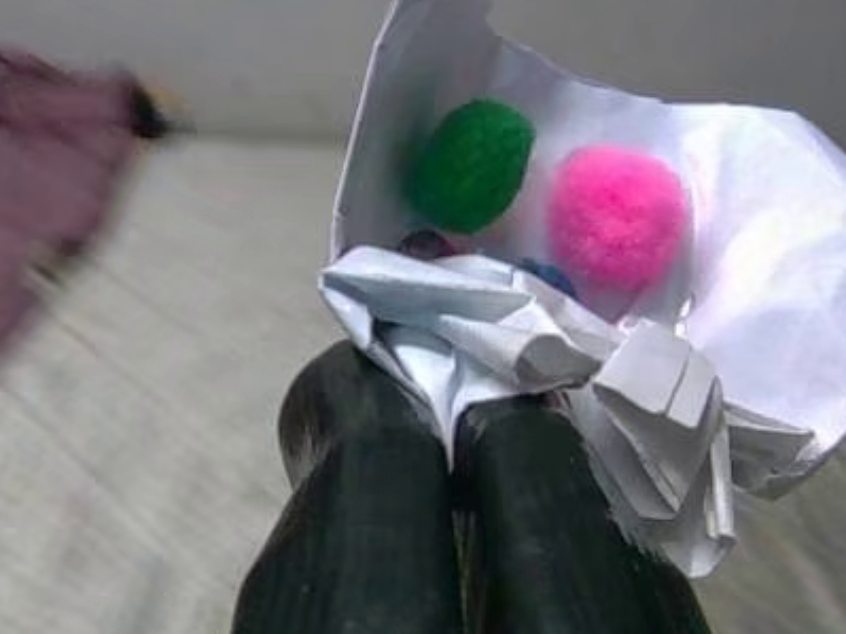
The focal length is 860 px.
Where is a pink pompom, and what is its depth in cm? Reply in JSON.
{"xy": [618, 213], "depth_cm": 13.1}
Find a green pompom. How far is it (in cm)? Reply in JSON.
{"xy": [469, 162], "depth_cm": 12.2}
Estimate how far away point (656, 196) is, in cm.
13.3
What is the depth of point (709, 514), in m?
0.09
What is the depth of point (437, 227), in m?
0.13
